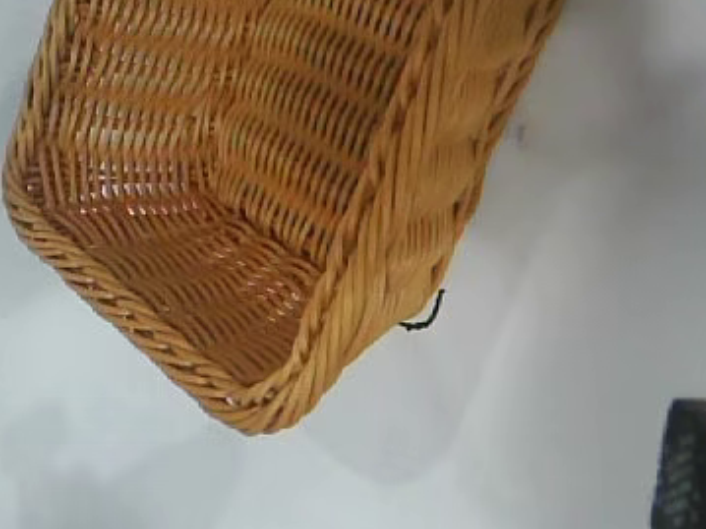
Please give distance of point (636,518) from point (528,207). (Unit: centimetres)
I get 10.8 centimetres.
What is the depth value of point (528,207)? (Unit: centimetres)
Maybe 36.1 centimetres.
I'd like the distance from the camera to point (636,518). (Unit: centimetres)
About 34.1 centimetres.
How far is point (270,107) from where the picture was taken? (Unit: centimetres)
It's 42.2 centimetres away.
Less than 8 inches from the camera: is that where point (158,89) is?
nope
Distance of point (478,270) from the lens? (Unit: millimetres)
About 375 millimetres.
